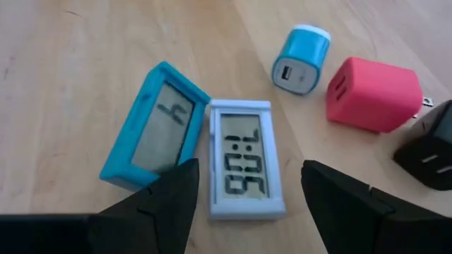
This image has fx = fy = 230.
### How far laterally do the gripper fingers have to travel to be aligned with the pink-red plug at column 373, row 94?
6.9 centimetres right

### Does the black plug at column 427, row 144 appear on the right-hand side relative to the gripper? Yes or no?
yes

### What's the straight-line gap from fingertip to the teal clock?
4.8 centimetres

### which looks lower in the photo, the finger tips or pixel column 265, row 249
pixel column 265, row 249

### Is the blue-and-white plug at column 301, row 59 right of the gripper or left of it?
right

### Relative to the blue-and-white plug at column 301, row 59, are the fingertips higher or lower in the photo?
lower

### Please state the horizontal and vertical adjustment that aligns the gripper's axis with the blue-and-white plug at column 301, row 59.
3.3 centimetres right; 4.6 centimetres up

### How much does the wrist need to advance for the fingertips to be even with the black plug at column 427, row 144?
1.3 centimetres

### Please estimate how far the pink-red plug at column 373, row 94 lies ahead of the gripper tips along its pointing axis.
2.6 centimetres

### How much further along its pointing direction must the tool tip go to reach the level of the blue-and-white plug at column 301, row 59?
4.5 centimetres

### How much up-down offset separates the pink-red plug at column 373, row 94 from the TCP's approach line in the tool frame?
2.9 centimetres up

